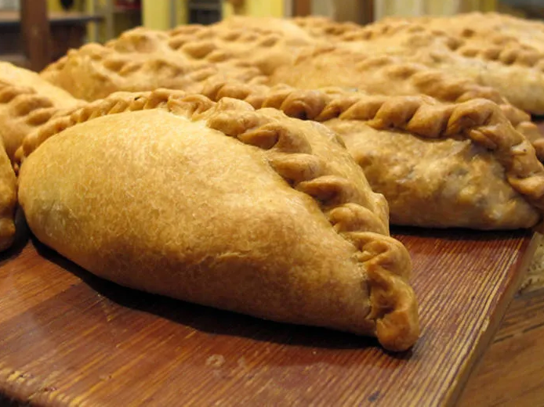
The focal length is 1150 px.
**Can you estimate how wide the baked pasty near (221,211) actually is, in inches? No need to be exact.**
Somewhere near 3in.

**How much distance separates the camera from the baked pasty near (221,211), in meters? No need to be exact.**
It's 0.46m away.

